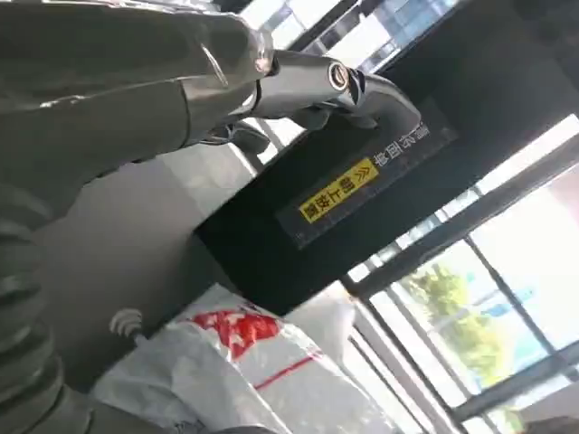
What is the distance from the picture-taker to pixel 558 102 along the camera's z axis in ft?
1.162

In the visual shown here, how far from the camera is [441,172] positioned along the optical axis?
1.294ft

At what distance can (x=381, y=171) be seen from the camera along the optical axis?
1.357 feet

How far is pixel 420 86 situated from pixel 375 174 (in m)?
0.102

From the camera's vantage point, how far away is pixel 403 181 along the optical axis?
40.9cm

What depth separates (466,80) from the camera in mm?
380

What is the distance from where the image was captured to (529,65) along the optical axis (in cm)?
36.1

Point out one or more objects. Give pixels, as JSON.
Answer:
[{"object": "parcel", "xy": [240, 372]}]

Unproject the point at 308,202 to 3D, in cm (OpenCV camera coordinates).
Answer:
(2.3, -1.7, 44.2)

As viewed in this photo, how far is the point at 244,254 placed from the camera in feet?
1.560

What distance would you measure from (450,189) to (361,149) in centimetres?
10.4

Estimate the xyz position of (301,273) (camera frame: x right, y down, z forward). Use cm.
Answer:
(1.5, 6.7, 45.8)

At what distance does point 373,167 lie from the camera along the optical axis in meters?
0.416

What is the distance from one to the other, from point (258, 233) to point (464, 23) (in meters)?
0.316

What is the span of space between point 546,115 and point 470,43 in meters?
0.104
